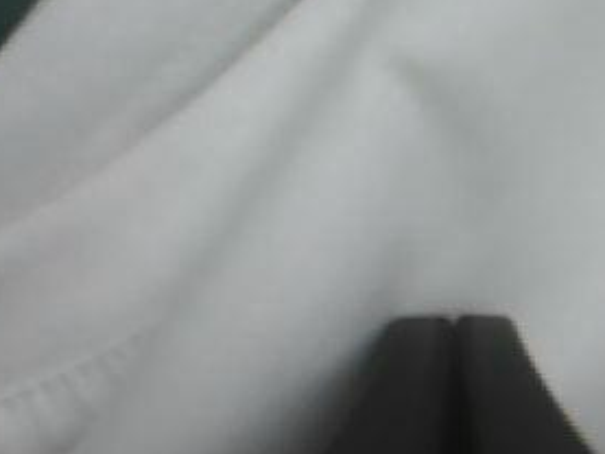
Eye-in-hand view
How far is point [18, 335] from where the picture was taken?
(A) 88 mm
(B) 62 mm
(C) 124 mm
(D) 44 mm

C

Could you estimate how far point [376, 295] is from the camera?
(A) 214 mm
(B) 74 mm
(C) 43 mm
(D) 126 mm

D

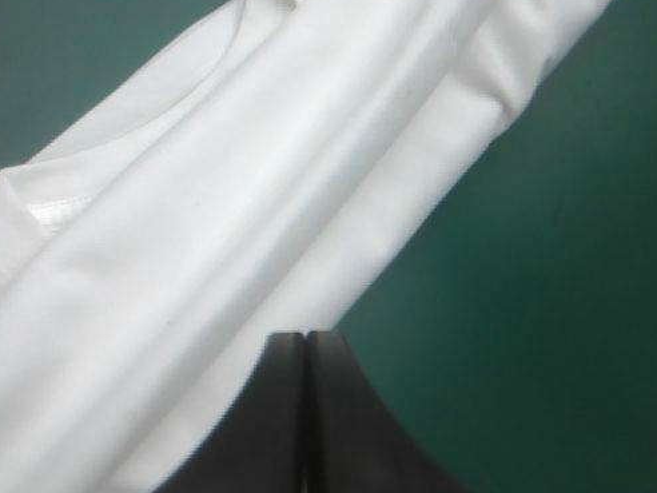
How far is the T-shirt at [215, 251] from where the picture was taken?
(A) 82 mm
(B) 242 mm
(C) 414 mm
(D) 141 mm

B

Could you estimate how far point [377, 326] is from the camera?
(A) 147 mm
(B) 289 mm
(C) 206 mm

B

